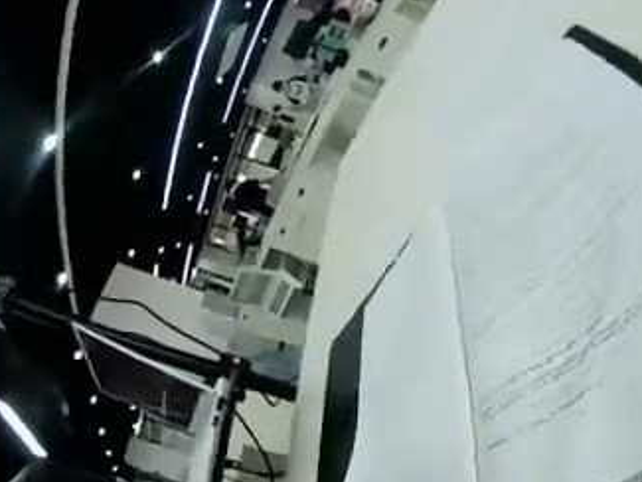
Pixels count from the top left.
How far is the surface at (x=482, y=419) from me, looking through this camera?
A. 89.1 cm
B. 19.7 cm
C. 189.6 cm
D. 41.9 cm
B
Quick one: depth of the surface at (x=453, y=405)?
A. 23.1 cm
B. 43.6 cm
A
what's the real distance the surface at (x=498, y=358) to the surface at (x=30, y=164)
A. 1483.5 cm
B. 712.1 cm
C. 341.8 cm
C
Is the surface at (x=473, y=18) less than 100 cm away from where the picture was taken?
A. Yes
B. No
A
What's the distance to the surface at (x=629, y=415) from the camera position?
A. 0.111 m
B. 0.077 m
A
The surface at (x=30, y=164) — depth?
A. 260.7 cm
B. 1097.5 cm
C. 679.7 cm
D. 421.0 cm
A
